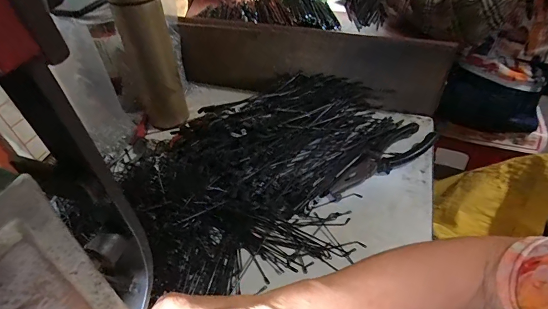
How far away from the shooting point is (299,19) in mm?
783

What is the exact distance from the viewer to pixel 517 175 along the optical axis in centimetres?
66.7

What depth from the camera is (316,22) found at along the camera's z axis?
30.63 inches

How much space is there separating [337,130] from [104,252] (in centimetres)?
36.5

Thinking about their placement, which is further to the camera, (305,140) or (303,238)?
(305,140)

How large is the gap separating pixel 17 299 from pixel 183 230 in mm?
266

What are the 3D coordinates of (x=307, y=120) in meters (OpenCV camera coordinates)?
(0.047, -0.047, 0.499)

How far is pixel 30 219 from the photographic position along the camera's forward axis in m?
0.128

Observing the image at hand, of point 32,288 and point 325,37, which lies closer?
point 32,288

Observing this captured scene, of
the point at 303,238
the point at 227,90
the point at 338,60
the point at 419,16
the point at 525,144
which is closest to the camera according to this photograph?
the point at 303,238

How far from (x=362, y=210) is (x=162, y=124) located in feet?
1.106

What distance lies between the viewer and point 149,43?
1.576ft

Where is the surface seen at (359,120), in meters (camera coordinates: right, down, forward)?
(0.127, -0.050, 0.524)

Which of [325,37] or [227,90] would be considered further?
[227,90]

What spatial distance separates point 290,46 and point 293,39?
0.046 ft

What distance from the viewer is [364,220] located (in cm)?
42.1

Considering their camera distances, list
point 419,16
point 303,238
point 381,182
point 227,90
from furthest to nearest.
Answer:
point 419,16
point 227,90
point 381,182
point 303,238

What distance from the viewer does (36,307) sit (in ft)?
0.437

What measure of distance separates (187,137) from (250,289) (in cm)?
23.8

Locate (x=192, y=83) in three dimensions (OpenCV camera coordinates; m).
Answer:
(-0.152, -0.133, 0.658)

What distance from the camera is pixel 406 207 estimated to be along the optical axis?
1.427 ft

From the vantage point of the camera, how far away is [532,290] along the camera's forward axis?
0.835ft

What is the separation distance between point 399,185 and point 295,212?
14.3cm
